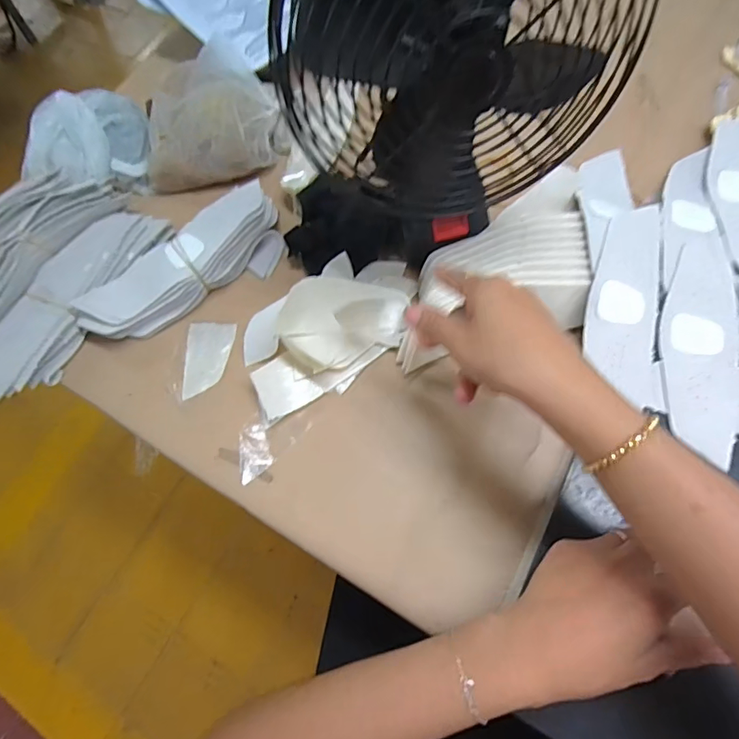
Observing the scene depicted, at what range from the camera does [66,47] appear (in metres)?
1.798

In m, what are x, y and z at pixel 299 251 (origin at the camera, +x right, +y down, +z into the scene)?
(-0.067, -0.113, 0.455)

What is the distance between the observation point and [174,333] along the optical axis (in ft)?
1.525

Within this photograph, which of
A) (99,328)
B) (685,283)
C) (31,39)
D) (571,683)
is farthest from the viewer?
(31,39)

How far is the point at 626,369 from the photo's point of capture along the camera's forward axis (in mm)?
375

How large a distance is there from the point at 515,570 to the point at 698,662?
0.117 m

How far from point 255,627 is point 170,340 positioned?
833 mm

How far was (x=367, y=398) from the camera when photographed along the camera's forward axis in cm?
41.7

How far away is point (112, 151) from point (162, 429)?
12.43 inches

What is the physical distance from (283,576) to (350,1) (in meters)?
1.068

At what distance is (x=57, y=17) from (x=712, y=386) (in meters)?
2.714

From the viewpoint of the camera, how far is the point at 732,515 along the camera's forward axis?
20.8 cm

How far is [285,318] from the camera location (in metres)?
0.397

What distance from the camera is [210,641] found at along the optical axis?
1.041m

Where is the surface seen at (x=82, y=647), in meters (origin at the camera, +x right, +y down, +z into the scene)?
(-0.635, 0.615, 1.046)

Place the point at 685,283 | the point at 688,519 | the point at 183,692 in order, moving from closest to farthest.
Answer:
the point at 688,519 < the point at 685,283 < the point at 183,692

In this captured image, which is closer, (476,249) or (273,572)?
(476,249)

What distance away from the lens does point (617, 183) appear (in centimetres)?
46.3

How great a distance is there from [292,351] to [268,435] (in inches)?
3.00

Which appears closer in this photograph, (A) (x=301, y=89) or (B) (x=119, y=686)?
(A) (x=301, y=89)

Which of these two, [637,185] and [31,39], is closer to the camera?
[637,185]

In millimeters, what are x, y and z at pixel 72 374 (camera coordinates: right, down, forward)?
(-284, 5, 454)

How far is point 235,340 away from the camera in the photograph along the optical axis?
452mm
